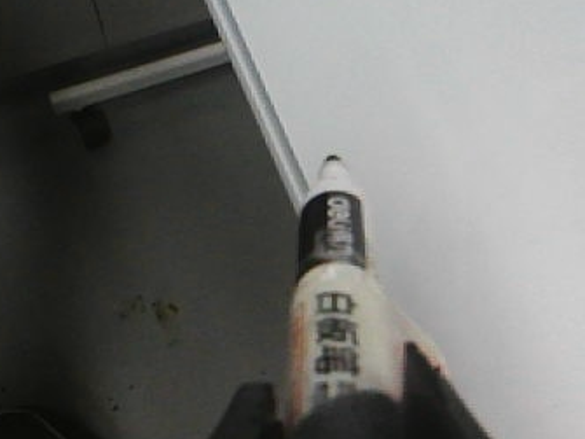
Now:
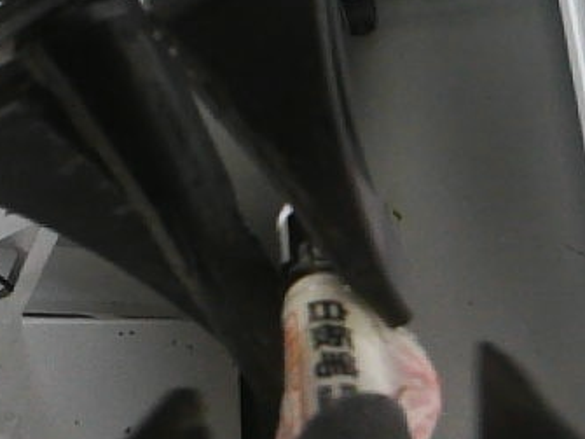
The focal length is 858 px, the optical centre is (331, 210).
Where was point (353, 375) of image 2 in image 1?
moved
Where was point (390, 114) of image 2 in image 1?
[144, 215]
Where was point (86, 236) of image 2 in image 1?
moved
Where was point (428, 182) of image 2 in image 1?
[197, 270]
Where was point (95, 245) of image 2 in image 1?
moved
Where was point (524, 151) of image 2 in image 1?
[278, 219]
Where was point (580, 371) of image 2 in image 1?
hidden
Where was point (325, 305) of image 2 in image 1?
moved
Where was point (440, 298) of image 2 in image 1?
[234, 375]
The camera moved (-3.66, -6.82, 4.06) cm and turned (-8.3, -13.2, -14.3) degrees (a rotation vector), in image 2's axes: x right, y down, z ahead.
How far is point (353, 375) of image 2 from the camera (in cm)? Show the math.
Same point in image 1: it moved, so can't triangulate
Depth: about 12.4 cm
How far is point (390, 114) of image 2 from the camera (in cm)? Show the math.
Same point in image 1: (144, 215)
Lens distortion: small
With the camera's turn undone = (144, 215) rotated by (8.3, 13.2, 14.3) degrees = (362, 70)
Disparity in y = 70 - 114 = -44 px
Pixels from centre = 70 - 210 = -140 px
Depth = (focal length * move down - pixels from centre * move ahead) / disparity = (858 * (-6.82) - (-140) * 4.06) / (-44) = (-5851.56 - (-568.4)) / (-44) = -5283.16 / (-44) = 120.1 cm
